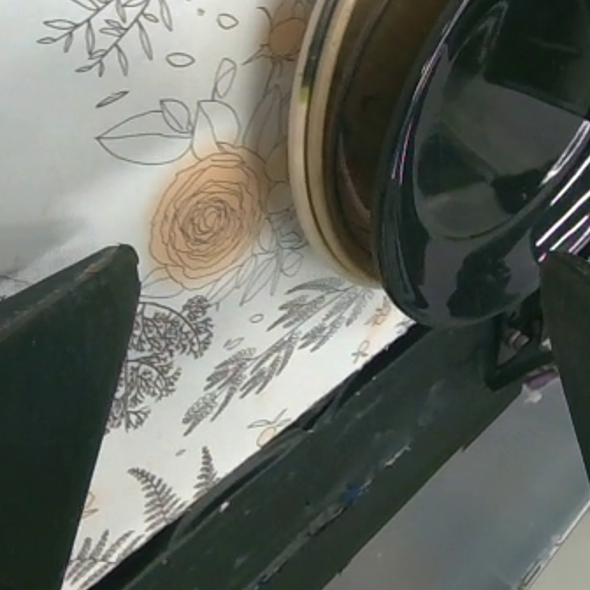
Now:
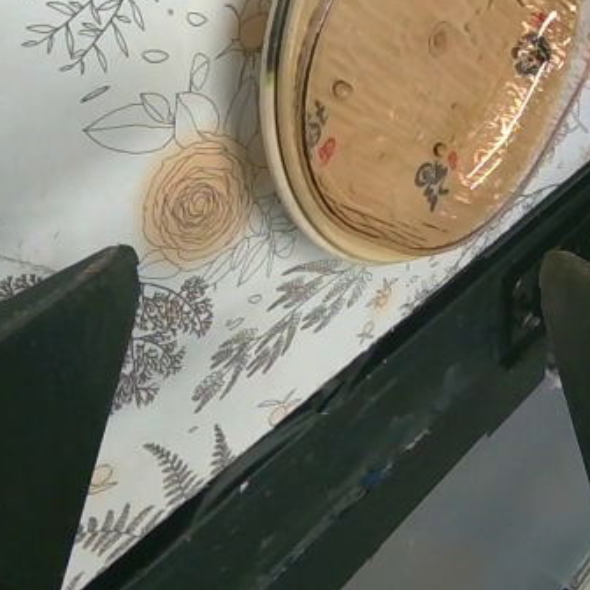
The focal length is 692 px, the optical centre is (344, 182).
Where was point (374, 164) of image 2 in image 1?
hidden
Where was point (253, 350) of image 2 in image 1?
[249, 370]
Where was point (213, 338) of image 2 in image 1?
[210, 358]
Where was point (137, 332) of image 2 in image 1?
[133, 354]
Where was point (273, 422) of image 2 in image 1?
[260, 442]
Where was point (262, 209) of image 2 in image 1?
[273, 226]
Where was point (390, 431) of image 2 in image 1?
[372, 447]
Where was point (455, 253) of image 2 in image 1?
hidden
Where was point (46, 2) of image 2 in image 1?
out of view
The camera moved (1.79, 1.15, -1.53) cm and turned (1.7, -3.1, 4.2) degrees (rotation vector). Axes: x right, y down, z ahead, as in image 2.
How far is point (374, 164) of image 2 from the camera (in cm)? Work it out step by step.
In image 1: hidden, so can't triangulate
Depth ≈ 24.0 cm
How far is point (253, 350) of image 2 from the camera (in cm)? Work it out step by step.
In image 1: (249, 370)
Lens distortion: small
With the camera's turn undone = (249, 370) rotated by (-1.7, 3.1, -4.2) degrees = (301, 396)
Disparity in x = 301 - 253 = 48 px
Pixels from centre = 301 - 344 = -43 px
Depth = (focal length × move right - pixels from centre × move ahead) / disparity = (692 × 1.79 - (-43) × (-1.53)) / 48 = (1238.68 - 65.79) / 48 = 1172.89 / 48 = 24.4 cm
